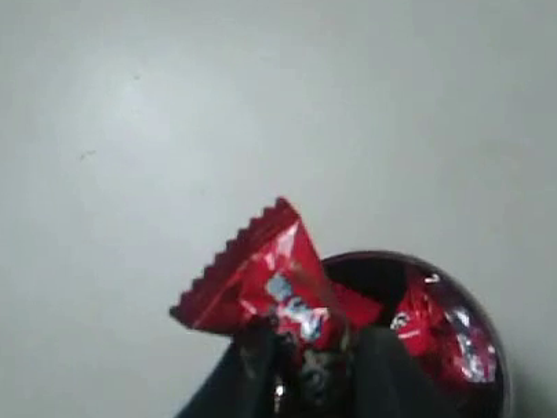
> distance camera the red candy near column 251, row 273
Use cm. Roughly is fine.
12
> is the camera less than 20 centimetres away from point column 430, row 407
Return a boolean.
true
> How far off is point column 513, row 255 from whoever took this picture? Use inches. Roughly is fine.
9
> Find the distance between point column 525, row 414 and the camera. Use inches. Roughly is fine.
9
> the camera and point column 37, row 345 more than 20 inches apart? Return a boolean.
false
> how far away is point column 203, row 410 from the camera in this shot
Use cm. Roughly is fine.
9
